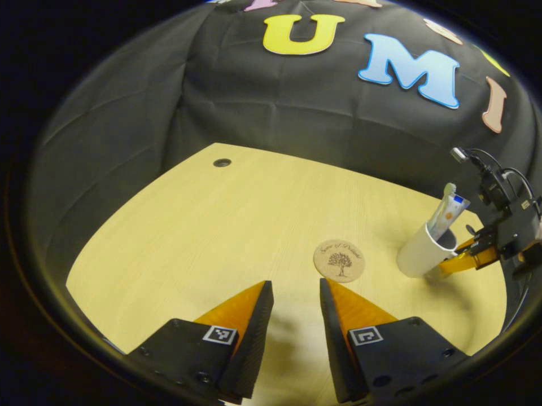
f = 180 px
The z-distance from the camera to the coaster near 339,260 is 29.8 centimeters.
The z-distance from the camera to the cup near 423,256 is 22.1 centimeters.
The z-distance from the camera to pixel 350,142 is 62.6 centimeters.
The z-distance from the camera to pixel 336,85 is 52.8 centimeters.
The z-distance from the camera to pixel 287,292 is 25.3 centimeters.
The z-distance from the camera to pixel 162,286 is 23.9 centimeters.
